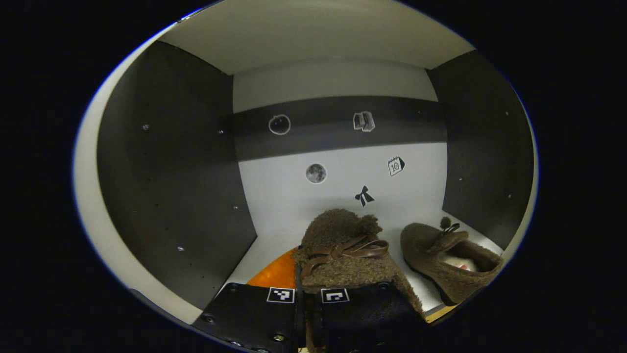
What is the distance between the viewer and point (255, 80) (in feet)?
0.843

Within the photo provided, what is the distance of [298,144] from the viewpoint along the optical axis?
29.1 centimetres

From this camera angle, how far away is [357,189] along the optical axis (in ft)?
1.018

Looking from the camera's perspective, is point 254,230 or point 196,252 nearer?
point 196,252

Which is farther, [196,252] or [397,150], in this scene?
[397,150]

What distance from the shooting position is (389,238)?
28.9cm

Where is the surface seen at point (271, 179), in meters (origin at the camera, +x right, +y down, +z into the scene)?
(-0.083, -0.001, 0.308)

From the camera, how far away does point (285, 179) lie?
0.308 m

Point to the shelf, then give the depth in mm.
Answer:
(275,231), 337 mm

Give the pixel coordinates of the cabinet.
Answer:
[171, 171]

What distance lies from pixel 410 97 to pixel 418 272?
1.291ft

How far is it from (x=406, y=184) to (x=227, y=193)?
1.208 ft

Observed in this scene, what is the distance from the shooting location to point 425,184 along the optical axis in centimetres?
30.5

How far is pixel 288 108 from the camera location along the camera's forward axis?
274 mm

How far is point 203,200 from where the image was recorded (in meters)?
0.184

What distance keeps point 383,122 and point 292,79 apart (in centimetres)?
21.3

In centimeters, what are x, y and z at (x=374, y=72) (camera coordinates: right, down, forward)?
(13.8, -26.7, 24.8)

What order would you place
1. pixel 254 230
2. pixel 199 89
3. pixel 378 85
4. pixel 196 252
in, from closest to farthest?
pixel 196 252
pixel 199 89
pixel 378 85
pixel 254 230

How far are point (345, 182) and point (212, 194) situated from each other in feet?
0.803
